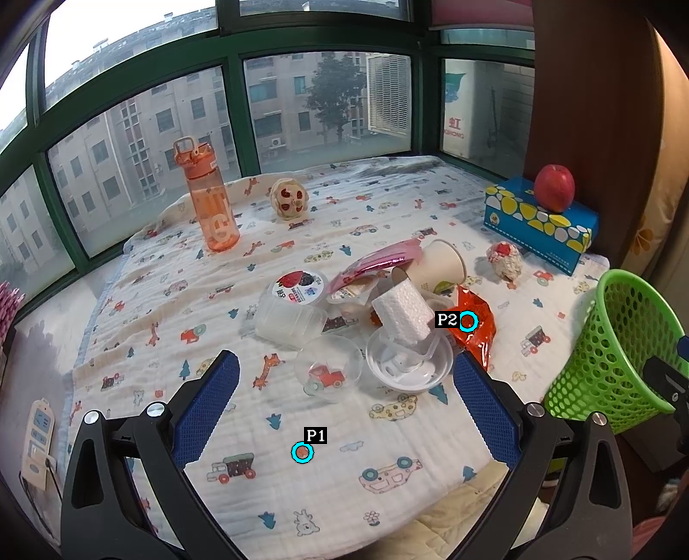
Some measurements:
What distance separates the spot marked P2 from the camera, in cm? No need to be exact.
roughly 27 centimetres
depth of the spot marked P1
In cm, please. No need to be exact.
roughly 21 centimetres
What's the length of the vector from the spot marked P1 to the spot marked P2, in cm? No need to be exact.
roughly 22 centimetres
